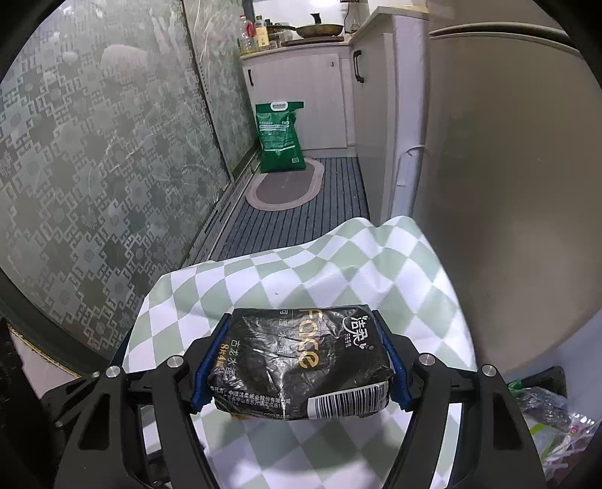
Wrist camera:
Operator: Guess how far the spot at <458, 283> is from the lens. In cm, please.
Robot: Maybe 29.3 cm.
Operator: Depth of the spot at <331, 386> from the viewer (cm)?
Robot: Roughly 7.3 cm from the viewpoint.
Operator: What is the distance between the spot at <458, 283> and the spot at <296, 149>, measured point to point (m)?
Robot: The distance is about 1.140 m.
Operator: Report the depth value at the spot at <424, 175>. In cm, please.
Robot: Looks like 41.1 cm.
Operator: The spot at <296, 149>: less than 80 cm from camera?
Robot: no
